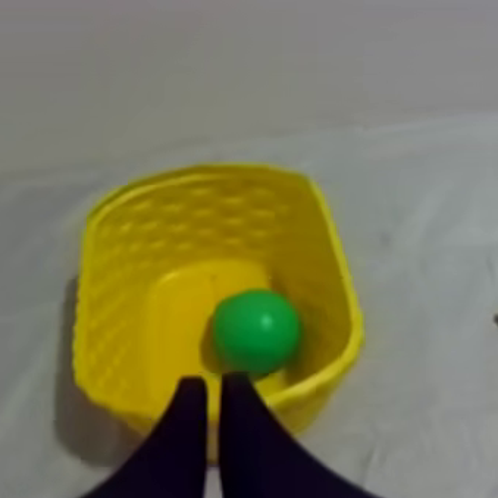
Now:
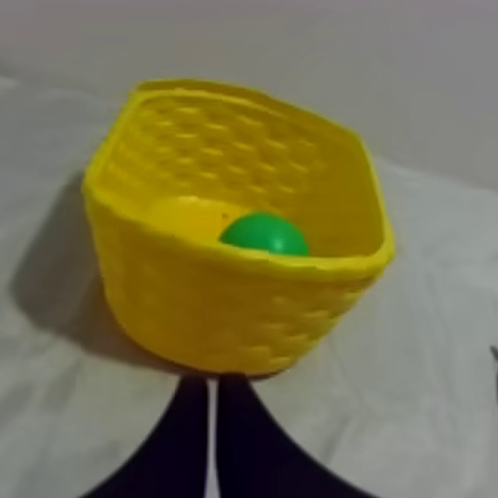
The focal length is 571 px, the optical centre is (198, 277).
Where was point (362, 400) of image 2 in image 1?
[380, 431]
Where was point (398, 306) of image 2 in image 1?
[396, 309]
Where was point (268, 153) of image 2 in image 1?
[230, 209]
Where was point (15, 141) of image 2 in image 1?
[2, 265]
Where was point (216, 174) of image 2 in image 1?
[190, 241]
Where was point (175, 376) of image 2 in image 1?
[216, 472]
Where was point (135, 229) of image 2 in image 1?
[134, 413]
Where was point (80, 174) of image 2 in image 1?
[71, 280]
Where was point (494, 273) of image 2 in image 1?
[484, 222]
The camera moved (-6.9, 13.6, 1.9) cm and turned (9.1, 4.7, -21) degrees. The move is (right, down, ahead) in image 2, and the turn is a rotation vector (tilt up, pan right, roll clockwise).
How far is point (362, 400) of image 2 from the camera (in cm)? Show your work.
In image 1: (380, 431)
Lens distortion: too large to triangulate
Depth by eye: about 38.1 cm
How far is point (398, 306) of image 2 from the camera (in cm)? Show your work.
In image 1: (396, 309)
Lens distortion: too large to triangulate
Depth by eye: about 46.9 cm
